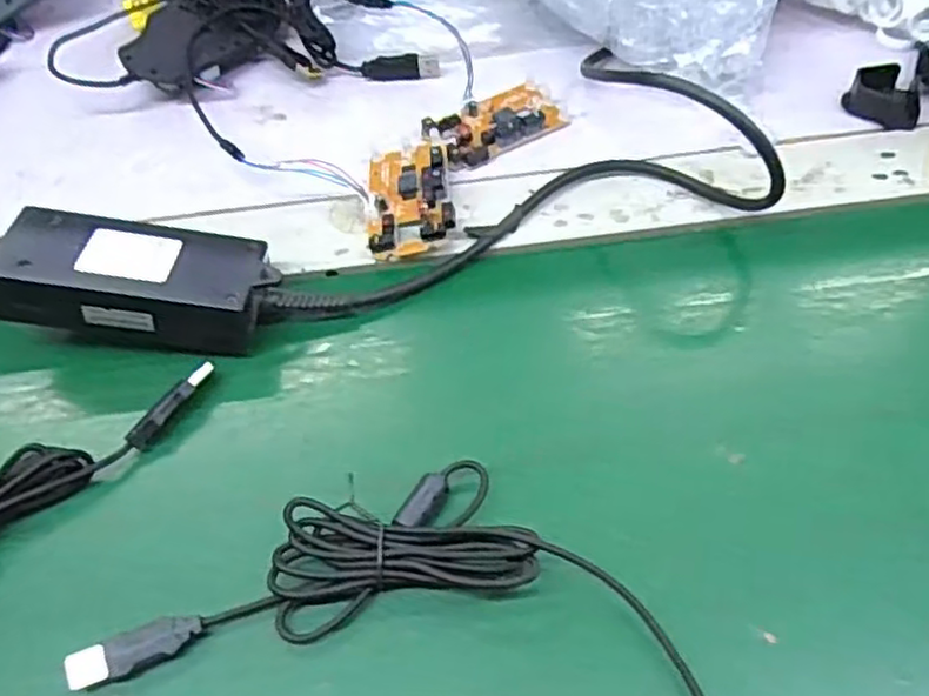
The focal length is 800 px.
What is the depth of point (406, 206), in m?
0.412
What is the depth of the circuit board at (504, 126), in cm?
45.3
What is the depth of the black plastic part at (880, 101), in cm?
44.8
